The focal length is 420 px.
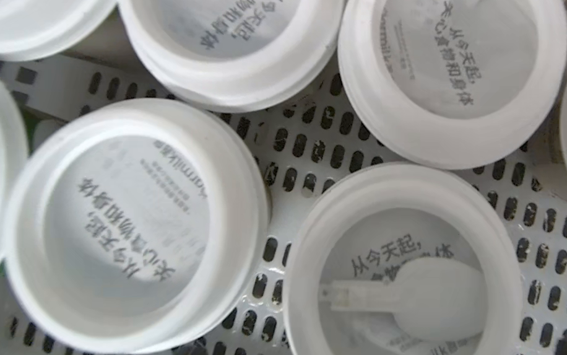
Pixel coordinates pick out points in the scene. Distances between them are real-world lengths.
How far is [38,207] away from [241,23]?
7.8cm

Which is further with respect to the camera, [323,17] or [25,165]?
[25,165]

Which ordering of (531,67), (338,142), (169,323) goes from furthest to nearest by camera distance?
(338,142), (169,323), (531,67)

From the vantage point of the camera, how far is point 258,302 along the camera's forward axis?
0.206m

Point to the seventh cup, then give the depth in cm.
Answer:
(402, 298), 12.2 cm

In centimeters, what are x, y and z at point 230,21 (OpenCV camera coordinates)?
(-1.6, -4.7, 13.6)

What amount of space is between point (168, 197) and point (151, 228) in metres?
0.010

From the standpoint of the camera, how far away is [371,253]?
0.126m

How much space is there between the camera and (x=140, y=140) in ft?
0.465

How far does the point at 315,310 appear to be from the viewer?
0.128 metres

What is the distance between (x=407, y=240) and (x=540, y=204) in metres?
0.098

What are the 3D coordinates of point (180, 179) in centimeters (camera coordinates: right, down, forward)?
(-2.9, 0.0, 13.7)

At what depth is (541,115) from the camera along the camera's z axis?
0.111 meters

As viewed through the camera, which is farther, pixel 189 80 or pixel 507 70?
pixel 189 80

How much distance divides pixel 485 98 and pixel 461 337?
6.6cm

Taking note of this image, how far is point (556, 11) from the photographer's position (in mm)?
107

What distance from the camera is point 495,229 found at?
0.372ft

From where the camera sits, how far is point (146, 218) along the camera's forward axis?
0.141 metres
